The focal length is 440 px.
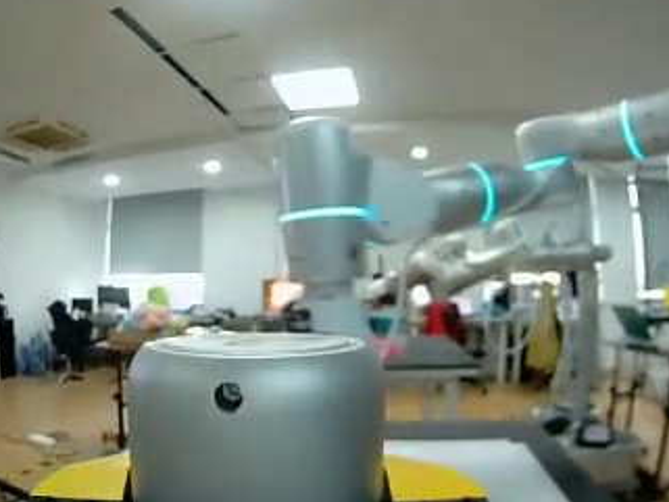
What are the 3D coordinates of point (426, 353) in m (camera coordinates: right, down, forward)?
(0.401, 0.431, 1.836)

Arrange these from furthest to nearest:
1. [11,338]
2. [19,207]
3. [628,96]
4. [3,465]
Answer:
[19,207], [11,338], [628,96], [3,465]

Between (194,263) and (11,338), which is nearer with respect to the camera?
(11,338)

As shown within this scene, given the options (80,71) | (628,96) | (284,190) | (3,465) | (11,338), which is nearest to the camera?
(284,190)

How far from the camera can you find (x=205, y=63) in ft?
9.358

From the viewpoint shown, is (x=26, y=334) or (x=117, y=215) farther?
(x=117, y=215)

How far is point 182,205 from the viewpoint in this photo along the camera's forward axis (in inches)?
217.03

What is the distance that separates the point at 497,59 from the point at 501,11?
1.941 ft

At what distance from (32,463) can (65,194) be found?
4.367 meters

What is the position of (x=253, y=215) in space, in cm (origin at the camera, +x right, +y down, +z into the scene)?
(-101.3, -44.8, 547.3)

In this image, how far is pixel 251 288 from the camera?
5.392m

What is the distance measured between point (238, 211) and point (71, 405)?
10.242 ft

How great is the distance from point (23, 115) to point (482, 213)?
3996 millimetres

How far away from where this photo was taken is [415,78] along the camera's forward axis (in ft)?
10.648

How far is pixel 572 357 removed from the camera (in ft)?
6.603

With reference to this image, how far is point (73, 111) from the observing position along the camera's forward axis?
127.88 inches

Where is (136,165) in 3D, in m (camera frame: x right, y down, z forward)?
(-2.202, -0.991, 4.563)

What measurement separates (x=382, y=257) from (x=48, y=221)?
4.398m

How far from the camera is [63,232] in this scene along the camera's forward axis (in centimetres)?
520.5

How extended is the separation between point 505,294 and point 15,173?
6204 millimetres

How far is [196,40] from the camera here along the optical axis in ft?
8.376

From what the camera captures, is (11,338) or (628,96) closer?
(628,96)

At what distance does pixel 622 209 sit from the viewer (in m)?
5.145
